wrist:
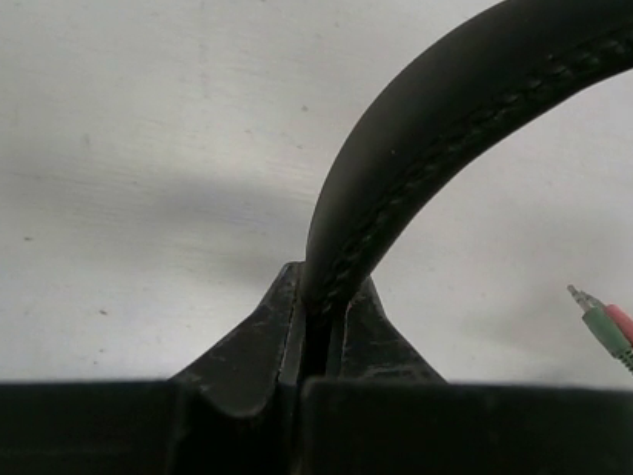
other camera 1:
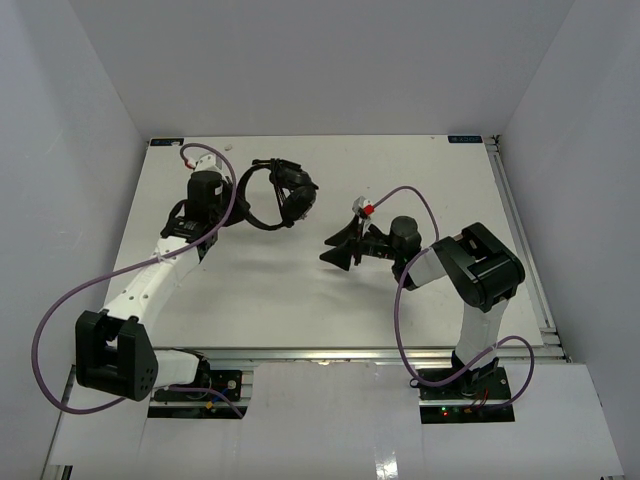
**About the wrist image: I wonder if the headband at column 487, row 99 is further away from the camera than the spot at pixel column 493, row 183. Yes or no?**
no

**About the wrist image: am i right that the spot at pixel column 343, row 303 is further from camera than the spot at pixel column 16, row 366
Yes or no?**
no

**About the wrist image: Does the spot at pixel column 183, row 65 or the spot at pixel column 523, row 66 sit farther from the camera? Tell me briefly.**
The spot at pixel column 183, row 65.

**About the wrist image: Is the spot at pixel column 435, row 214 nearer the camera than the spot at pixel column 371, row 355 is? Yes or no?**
no

